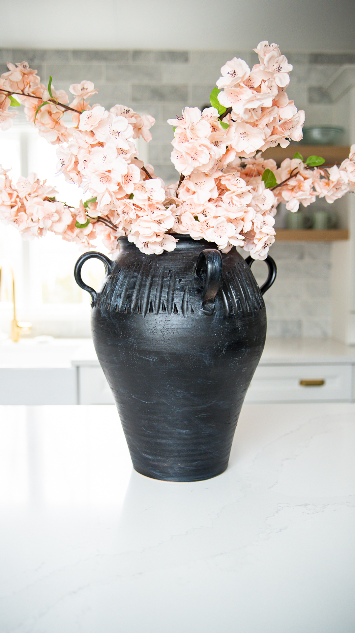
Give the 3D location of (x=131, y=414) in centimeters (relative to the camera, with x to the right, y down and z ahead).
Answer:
(-6, 14, 65)

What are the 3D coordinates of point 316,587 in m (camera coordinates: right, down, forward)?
(0.13, 0.26, 0.45)

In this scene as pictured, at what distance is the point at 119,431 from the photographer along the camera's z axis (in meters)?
0.89

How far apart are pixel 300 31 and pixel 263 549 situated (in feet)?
8.71

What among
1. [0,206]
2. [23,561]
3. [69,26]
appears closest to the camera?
[23,561]

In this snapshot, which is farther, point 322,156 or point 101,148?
point 322,156

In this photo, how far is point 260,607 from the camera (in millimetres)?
426

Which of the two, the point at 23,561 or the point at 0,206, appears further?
the point at 0,206

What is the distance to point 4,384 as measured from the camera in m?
2.16

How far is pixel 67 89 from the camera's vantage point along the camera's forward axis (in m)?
2.74

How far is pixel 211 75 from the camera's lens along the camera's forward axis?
107 inches

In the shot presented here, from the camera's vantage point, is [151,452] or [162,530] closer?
[162,530]

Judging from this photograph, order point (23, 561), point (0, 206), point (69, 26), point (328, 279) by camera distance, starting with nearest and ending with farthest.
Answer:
point (23, 561) < point (0, 206) < point (69, 26) < point (328, 279)

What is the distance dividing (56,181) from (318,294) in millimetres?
1826

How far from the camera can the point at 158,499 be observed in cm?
62

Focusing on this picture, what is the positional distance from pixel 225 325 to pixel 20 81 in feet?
1.39

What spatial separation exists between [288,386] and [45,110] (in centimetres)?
184

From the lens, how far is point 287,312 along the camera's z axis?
2855 millimetres

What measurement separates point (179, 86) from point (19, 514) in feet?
8.75

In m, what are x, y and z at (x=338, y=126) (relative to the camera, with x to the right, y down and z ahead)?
(0.84, -0.99, 2.47)

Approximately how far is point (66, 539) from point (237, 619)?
8.3 inches

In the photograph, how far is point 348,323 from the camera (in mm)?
2543

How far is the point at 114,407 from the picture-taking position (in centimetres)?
104
